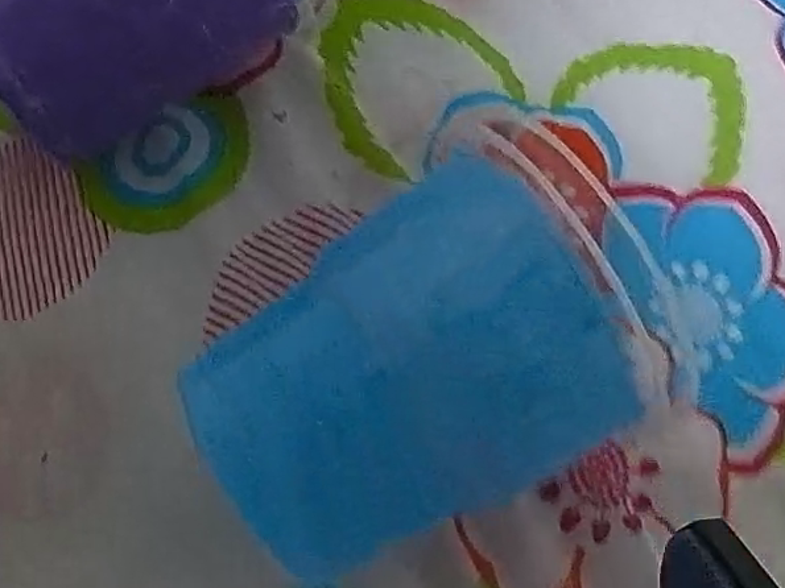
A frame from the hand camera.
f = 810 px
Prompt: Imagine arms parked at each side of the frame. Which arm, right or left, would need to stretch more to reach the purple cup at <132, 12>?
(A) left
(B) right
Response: B

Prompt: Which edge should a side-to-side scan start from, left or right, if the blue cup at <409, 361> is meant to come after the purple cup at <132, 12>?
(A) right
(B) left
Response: B

